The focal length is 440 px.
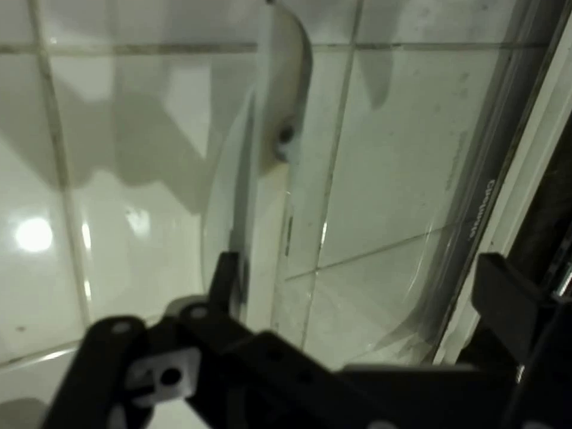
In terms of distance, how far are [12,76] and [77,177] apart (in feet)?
0.116

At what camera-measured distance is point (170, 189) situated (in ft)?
0.540

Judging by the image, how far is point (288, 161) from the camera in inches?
5.39

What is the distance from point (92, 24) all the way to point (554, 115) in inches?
8.43

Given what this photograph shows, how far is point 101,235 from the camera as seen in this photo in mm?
158

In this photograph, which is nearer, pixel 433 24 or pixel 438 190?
pixel 433 24

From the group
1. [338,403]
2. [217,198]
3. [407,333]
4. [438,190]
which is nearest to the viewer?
[338,403]

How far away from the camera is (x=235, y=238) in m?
0.153

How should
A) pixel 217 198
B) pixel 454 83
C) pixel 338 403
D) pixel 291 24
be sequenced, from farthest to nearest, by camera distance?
1. pixel 454 83
2. pixel 217 198
3. pixel 291 24
4. pixel 338 403

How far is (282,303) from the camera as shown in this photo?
231 mm

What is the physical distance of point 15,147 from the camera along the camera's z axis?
0.129 meters

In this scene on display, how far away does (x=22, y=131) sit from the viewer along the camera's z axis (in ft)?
0.421

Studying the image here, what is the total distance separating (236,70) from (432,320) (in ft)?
0.848

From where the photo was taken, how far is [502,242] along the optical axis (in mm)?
259

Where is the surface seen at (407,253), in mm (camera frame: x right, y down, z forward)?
(77, 25, 277)

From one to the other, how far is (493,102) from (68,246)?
0.228 meters

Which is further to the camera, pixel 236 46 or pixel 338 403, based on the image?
pixel 236 46

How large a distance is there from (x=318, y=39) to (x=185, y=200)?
0.081 metres

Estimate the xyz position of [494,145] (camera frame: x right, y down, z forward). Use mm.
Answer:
(128, -42, 270)

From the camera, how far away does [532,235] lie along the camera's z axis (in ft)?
1.011

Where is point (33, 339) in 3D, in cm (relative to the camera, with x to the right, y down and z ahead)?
(-9.5, 4.7, 16.3)

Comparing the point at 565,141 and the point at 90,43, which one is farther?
the point at 565,141
